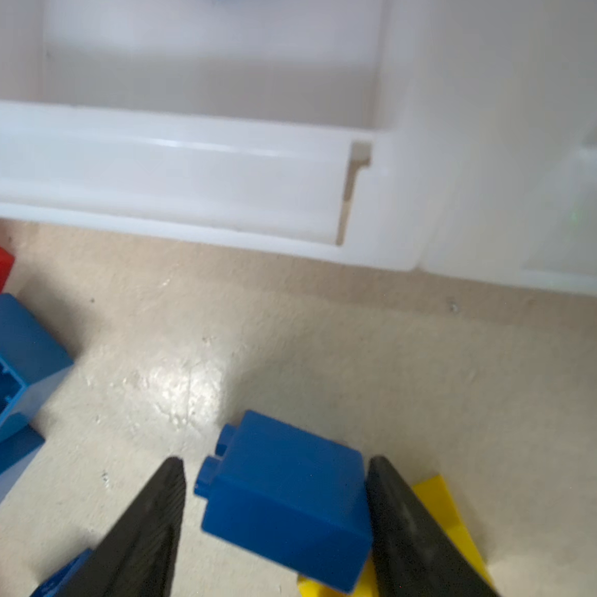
Does a 8 cm opening suffice to grasp the small blue plastic brick seen at x=279, y=484 across its width? Answer yes or no.

Yes

How far is it from the small blue plastic brick seen at x=279, y=484 over to the yellow lego seen at x=431, y=490 in cm?

4.9 cm

